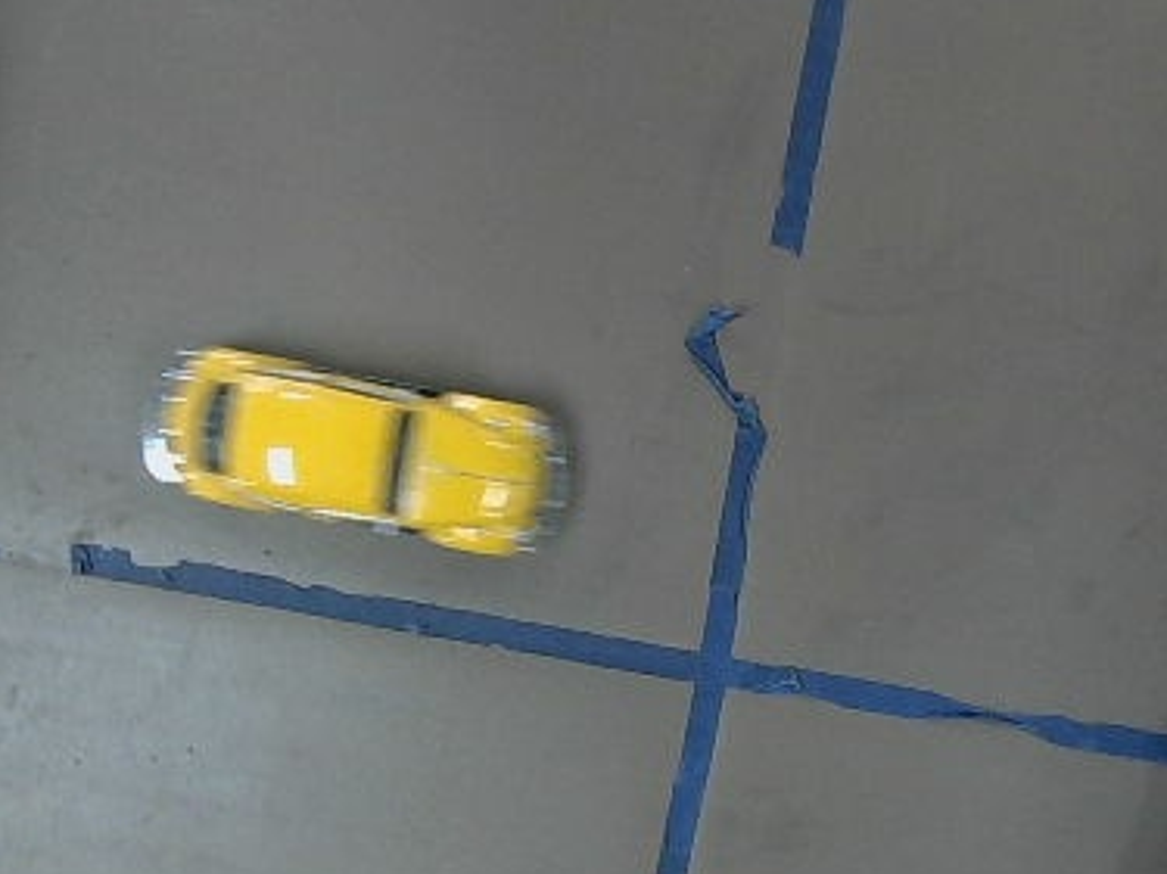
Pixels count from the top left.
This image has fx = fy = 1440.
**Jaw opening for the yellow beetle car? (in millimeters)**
44 mm

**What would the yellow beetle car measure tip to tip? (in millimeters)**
134 mm

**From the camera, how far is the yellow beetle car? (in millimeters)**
442 mm

